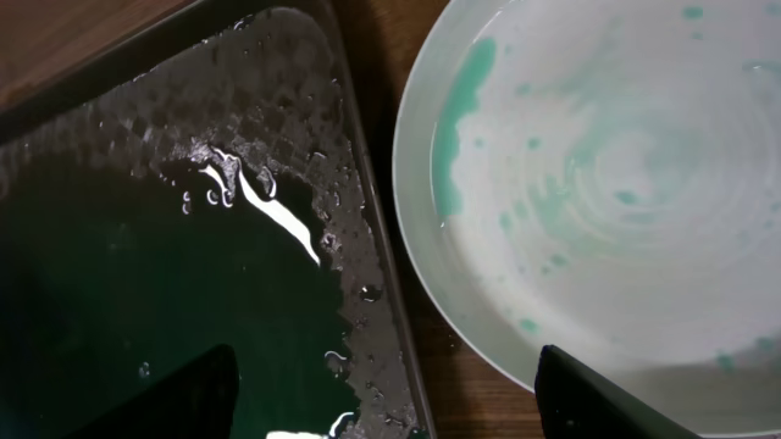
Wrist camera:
fingertip offset to the round white shallow plate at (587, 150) = 81 mm right / 30 mm up / 86 mm forward
